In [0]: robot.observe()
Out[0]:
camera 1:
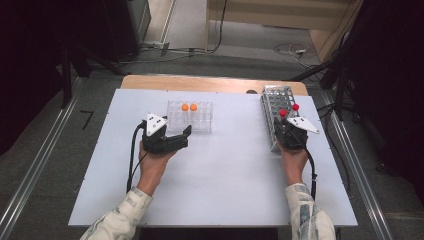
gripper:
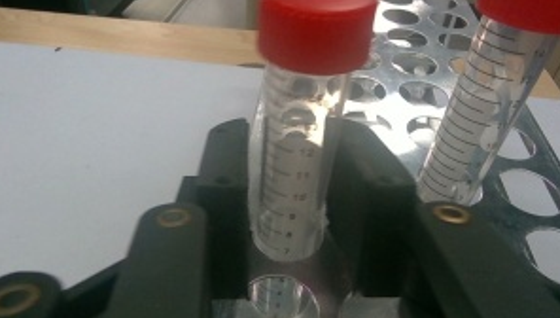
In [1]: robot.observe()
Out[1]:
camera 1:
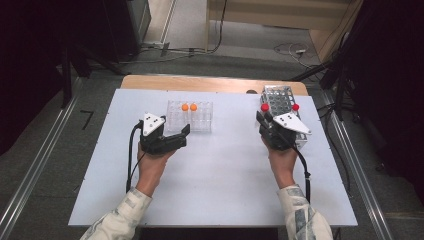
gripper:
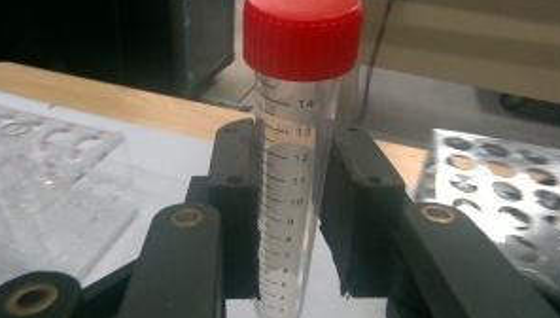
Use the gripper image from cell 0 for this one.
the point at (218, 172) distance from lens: 8 cm
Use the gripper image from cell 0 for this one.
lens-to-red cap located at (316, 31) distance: 6 cm
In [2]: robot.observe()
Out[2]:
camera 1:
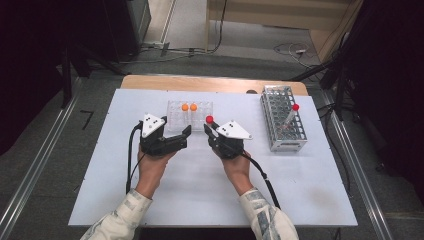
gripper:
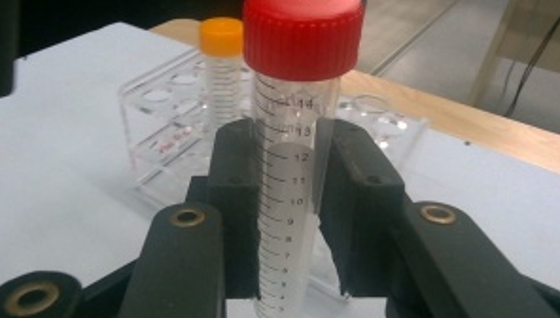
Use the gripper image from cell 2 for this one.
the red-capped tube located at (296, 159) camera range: 8 cm
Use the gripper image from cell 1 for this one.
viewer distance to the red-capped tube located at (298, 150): 8 cm
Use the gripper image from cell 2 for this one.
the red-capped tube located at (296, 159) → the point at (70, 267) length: 19 cm
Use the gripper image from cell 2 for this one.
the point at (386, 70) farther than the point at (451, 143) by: 163 cm
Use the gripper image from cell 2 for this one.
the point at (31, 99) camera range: 34 cm
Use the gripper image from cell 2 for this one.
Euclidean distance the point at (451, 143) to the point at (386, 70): 172 cm
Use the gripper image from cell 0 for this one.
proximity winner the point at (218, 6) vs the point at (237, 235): the point at (237, 235)
